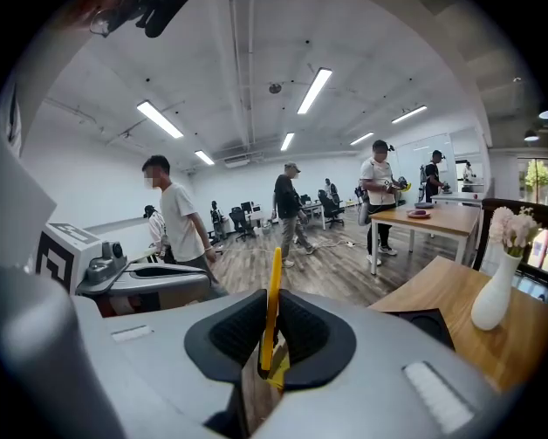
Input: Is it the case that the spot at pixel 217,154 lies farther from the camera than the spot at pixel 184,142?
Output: yes
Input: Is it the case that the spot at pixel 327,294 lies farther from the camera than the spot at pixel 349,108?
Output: no
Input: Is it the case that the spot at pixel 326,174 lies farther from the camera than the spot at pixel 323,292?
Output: yes
